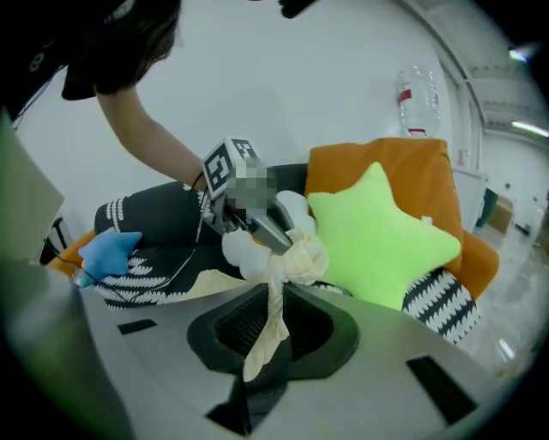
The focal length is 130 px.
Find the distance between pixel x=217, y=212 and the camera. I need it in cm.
18.9 cm

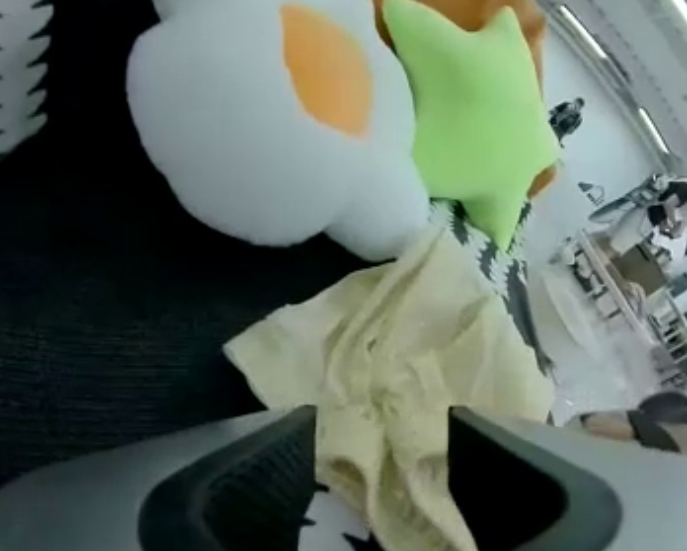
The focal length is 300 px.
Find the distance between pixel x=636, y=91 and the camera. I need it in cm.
301.0 cm

